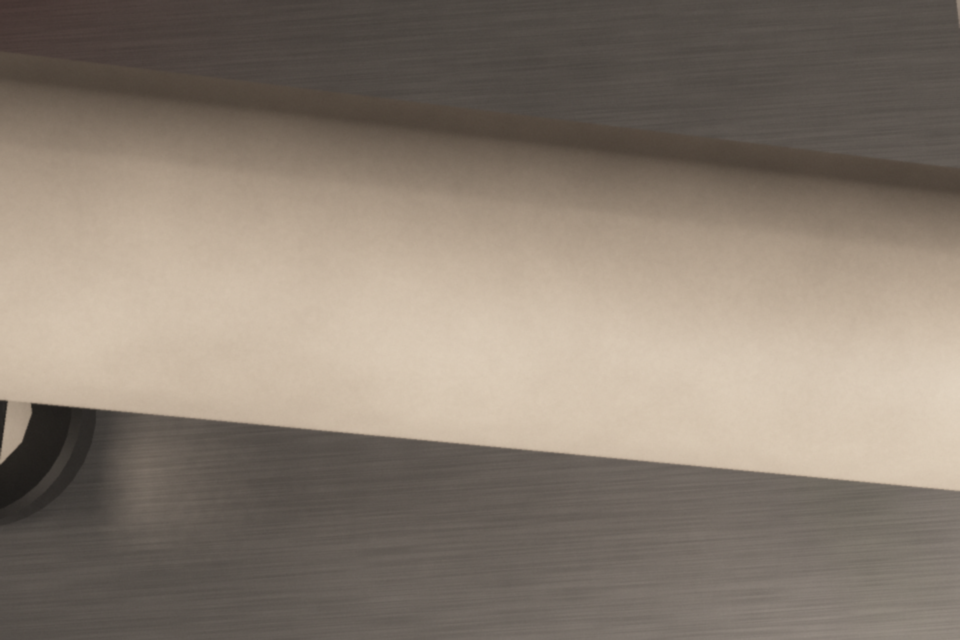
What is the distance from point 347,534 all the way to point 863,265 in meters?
0.530

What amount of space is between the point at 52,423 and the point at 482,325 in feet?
1.733

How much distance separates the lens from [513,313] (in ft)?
0.946

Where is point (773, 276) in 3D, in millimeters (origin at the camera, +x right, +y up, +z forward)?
(54, 8, 294)

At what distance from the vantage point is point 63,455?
77.1cm

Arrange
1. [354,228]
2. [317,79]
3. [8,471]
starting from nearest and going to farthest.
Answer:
[354,228]
[8,471]
[317,79]

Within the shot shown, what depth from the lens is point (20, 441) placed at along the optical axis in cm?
76.9

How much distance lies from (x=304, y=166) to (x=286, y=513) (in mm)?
531

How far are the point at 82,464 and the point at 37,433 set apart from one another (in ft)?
0.119

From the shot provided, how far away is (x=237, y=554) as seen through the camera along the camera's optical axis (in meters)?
0.795

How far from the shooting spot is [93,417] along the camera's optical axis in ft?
2.619

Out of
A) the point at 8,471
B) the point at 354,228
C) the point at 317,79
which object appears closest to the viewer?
the point at 354,228

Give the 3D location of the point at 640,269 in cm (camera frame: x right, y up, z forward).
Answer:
(2.9, 0.9, 29.1)

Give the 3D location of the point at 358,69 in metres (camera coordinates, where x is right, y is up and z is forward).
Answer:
(-0.063, 0.131, 0.834)

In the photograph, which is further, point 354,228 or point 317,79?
point 317,79

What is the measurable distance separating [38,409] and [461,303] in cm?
53.2

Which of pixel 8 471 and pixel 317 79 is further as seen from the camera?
pixel 317 79

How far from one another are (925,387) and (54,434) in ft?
1.819

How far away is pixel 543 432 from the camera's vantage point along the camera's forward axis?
0.305 meters

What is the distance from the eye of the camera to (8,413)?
0.740m

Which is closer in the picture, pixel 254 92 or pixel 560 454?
pixel 254 92

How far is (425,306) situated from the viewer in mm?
286

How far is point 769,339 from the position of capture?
0.294 meters
